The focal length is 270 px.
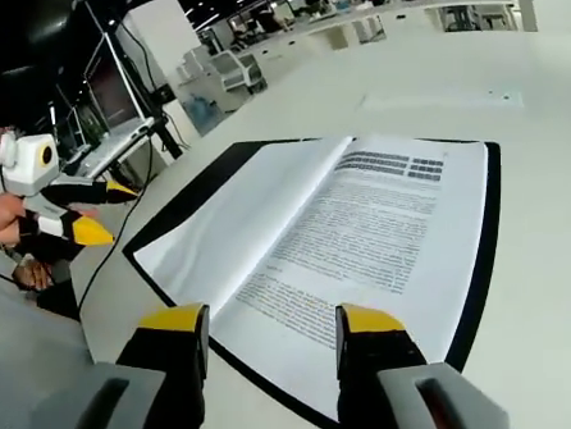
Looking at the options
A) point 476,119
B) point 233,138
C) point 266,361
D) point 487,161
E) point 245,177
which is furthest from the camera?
point 233,138

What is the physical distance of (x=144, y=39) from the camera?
324.1 centimetres

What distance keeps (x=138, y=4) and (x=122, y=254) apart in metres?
5.100

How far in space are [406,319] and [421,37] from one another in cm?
93.6

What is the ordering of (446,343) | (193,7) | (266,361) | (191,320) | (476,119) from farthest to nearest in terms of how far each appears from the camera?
1. (193,7)
2. (476,119)
3. (266,361)
4. (446,343)
5. (191,320)

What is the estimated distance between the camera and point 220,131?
676 mm

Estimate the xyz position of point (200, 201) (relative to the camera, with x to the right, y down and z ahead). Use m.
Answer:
(-0.136, -0.019, 0.418)

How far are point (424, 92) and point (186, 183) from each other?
0.477 m

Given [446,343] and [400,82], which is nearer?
[446,343]

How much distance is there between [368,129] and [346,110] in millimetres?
105

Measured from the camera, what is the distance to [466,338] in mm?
134

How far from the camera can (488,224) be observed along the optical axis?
0.183 meters

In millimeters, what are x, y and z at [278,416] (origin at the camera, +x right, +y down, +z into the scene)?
(-2, 140, 149)

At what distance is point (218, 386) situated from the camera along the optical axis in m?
0.180

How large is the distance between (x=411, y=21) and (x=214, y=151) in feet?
6.852

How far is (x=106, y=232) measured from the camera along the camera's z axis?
0.246 m

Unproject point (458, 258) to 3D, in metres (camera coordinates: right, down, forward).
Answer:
(0.132, 0.036, 0.174)

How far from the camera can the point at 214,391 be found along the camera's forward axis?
178 millimetres

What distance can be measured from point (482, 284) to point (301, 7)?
5950mm

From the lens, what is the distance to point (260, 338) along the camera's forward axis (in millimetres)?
194

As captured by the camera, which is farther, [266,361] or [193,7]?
[193,7]

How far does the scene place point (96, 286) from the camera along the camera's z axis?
14.05 inches

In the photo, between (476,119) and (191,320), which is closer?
(191,320)
